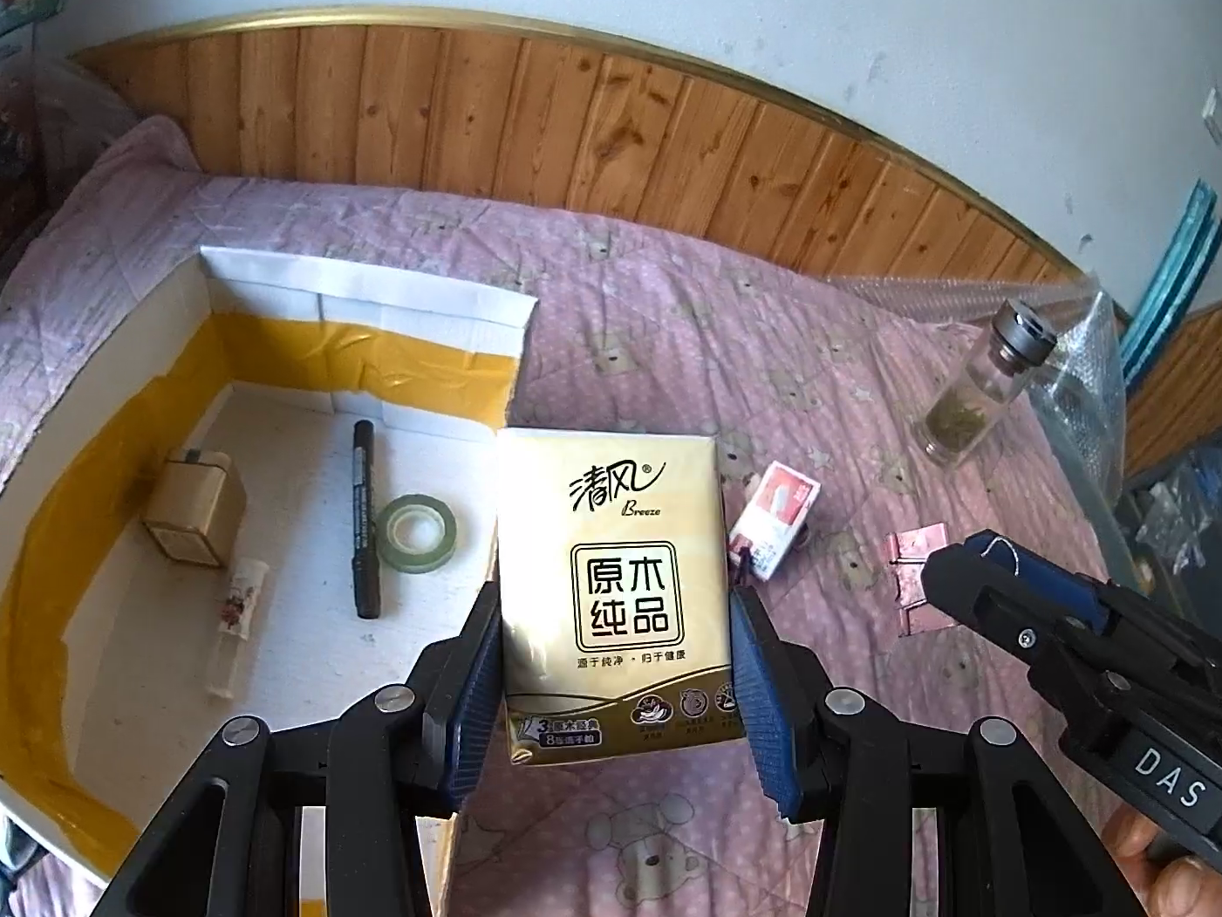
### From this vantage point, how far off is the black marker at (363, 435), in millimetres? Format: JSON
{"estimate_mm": 316}

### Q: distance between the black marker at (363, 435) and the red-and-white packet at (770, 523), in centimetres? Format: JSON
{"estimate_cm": 26.5}

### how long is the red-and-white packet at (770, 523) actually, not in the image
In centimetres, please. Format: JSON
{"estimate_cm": 6.2}

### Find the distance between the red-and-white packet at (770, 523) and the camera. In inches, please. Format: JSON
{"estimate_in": 13.0}

